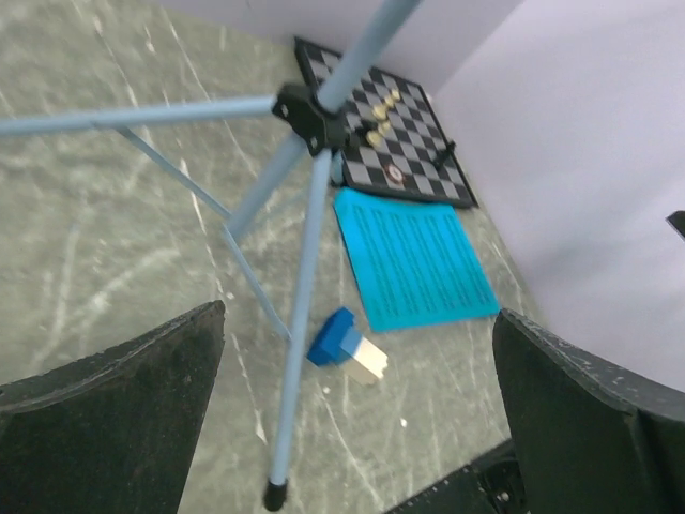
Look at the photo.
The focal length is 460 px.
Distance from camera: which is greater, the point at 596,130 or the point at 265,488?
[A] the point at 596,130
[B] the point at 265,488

[A] the point at 596,130

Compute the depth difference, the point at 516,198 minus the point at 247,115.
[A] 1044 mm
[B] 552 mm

[B] 552 mm

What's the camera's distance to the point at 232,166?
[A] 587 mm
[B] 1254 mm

[A] 587 mm

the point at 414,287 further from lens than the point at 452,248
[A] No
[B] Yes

[A] No

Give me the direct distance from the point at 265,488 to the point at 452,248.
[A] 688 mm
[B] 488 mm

[B] 488 mm

